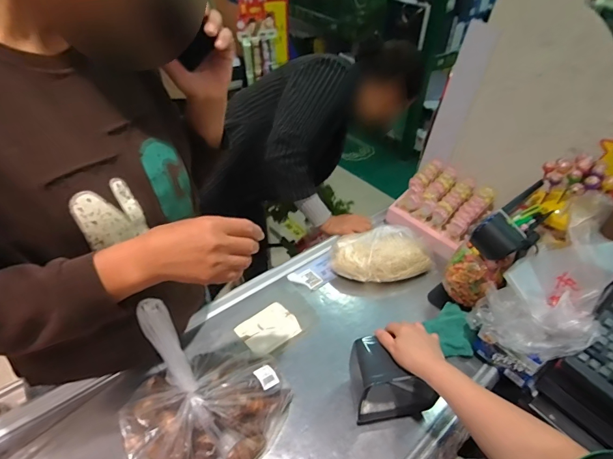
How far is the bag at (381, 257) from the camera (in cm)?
92.3
